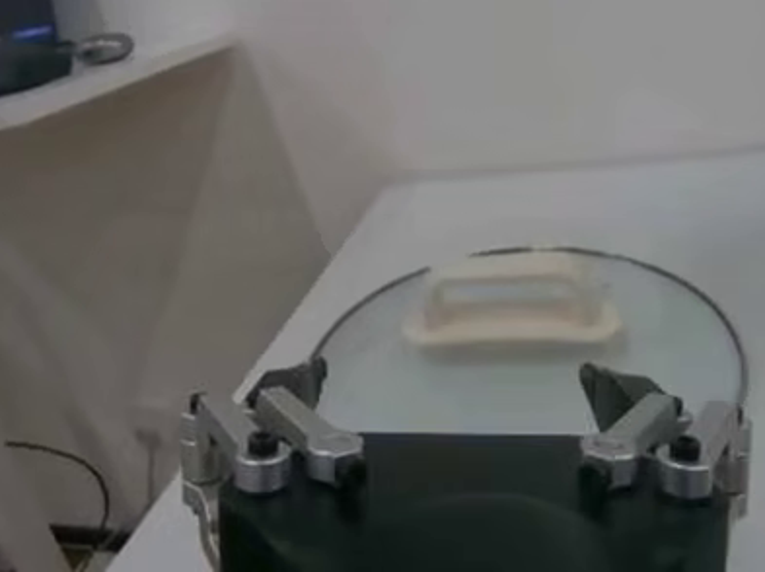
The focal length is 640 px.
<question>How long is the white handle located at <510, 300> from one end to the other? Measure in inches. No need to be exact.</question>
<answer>4 inches</answer>
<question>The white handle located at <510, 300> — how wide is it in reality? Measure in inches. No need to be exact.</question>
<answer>2 inches</answer>
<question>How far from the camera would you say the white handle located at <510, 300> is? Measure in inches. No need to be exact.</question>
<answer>16 inches</answer>
